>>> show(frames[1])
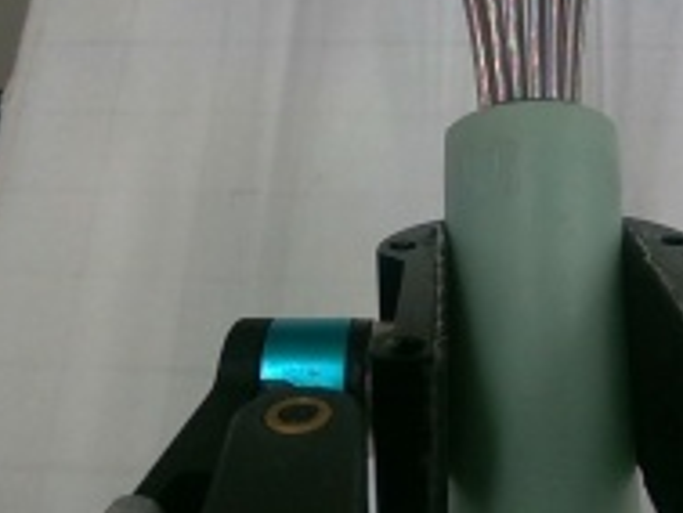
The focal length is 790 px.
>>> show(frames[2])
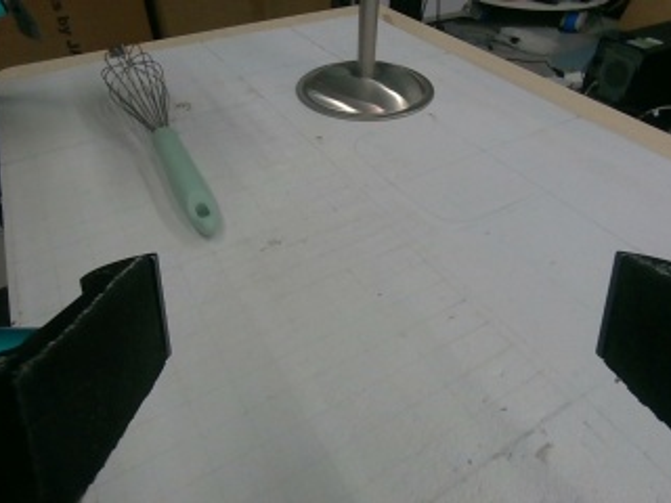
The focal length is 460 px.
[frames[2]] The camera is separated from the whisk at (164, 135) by 0.371 m.
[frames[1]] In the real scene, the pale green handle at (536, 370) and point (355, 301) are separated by 0.089 m, point to point.
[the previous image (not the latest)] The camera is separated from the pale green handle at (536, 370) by 0.076 m.
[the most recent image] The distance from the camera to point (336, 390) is 0.233 m.
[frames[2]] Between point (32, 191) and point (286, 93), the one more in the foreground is point (32, 191).
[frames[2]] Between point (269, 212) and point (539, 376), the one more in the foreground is point (539, 376).
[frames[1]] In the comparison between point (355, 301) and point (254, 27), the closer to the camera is point (355, 301).
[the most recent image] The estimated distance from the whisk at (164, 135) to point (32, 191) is 0.113 m.
